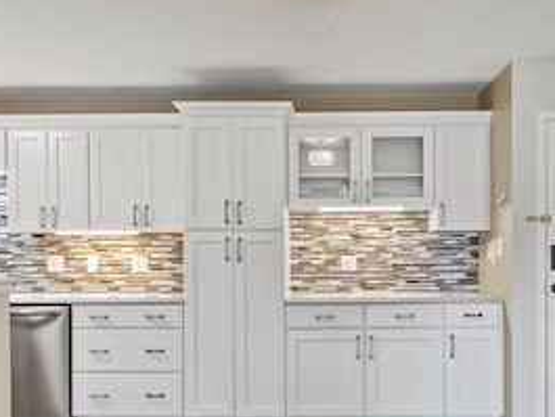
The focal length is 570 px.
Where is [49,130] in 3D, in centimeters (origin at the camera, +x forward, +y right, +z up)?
(443, -167, 55)

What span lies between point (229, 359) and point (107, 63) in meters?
2.13

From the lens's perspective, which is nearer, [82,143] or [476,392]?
[476,392]

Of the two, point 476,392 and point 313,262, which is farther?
point 313,262

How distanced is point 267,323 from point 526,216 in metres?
1.87

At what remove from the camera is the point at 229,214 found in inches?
157

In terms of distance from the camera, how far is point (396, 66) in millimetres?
3844

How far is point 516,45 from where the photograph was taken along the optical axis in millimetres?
3394

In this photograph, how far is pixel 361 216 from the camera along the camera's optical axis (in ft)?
14.5

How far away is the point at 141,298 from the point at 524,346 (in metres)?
2.63

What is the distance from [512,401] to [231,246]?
7.05 feet

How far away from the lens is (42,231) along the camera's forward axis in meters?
4.42

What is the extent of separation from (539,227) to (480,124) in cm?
93

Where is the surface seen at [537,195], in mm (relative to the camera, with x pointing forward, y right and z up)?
(3557, 1693, 71)

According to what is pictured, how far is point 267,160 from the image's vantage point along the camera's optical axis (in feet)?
13.1

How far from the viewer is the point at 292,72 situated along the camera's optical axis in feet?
13.2

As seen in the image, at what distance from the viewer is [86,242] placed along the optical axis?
15.3ft

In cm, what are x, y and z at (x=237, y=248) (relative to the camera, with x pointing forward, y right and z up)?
(394, -26, -29)

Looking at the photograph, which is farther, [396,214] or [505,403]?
[396,214]

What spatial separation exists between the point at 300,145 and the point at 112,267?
5.93 ft

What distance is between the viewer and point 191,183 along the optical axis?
404 centimetres
